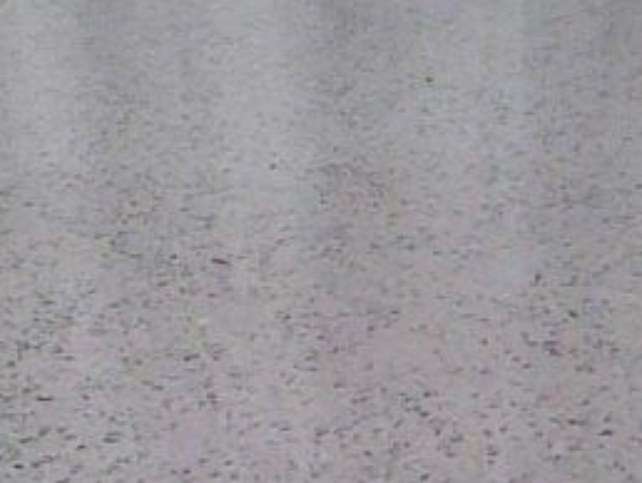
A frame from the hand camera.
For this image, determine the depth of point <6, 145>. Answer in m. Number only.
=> 0.440
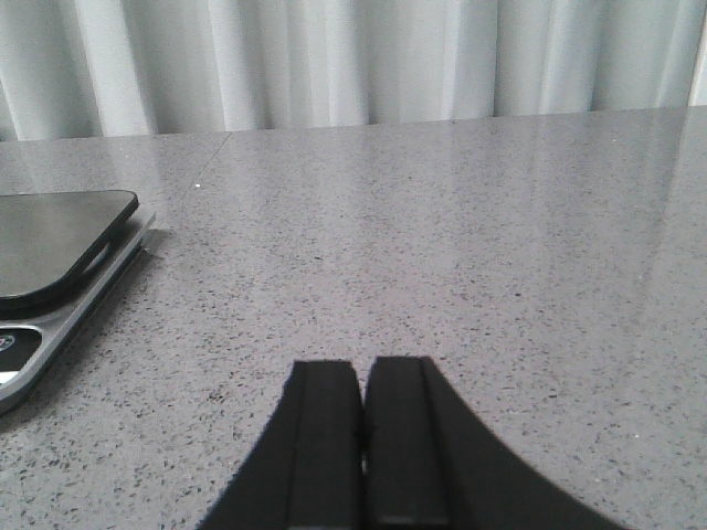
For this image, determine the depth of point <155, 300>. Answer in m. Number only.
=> 0.315
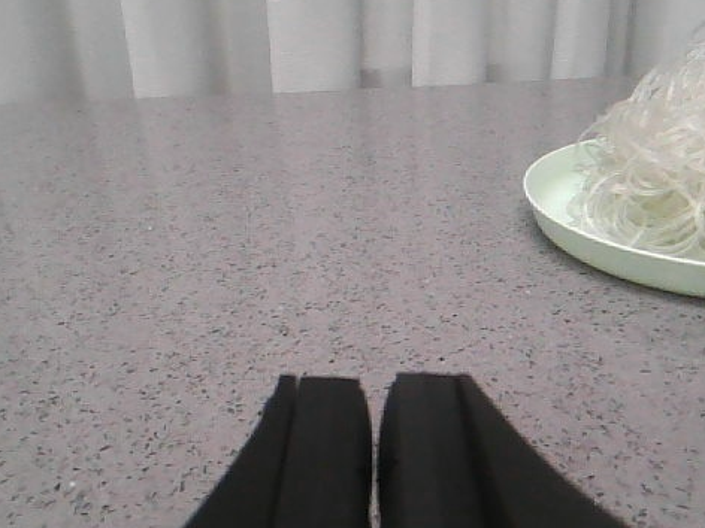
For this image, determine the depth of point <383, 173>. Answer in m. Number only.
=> 0.474
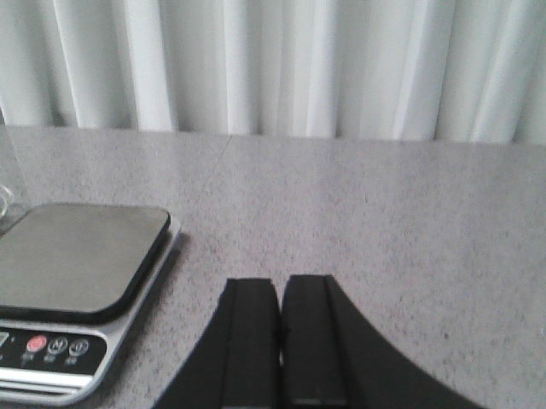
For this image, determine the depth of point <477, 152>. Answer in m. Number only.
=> 0.624
